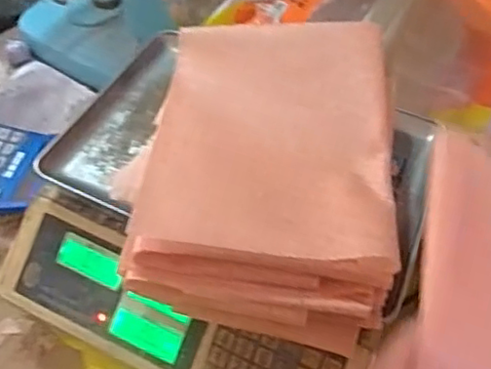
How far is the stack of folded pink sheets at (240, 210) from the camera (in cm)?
50.4
